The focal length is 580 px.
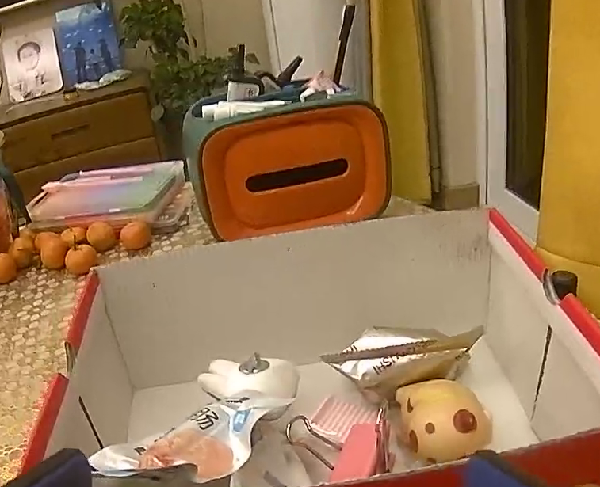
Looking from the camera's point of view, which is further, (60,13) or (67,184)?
(60,13)

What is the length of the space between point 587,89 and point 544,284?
25.4cm

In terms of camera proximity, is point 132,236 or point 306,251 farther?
point 132,236

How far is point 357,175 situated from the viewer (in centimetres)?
58.4

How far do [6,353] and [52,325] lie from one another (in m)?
0.054

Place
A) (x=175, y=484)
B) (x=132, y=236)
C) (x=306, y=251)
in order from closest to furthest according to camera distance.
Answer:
(x=175, y=484) < (x=306, y=251) < (x=132, y=236)

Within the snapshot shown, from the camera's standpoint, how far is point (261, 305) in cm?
40.6

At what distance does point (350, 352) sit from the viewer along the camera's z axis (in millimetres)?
351

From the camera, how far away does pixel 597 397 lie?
0.257 m

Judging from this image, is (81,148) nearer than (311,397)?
No

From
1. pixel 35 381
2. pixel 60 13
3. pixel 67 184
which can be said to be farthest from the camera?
pixel 60 13

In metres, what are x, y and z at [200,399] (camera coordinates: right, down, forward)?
(-0.072, 0.111, 0.409)

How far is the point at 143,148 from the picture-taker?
173.7cm

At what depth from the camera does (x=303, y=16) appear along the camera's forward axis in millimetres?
1671

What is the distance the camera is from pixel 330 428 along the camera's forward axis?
0.363 m

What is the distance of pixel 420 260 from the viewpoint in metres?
0.404

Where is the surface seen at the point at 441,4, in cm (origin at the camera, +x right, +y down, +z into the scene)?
(39.6, -68.3, 154.3)

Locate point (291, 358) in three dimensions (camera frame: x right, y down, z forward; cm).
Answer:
(-0.6, 8.4, 42.7)

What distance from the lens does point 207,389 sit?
334 mm

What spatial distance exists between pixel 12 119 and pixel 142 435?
61.25 inches

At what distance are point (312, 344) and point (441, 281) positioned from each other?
0.338ft

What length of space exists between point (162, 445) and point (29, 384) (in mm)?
257

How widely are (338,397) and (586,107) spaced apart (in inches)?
13.19
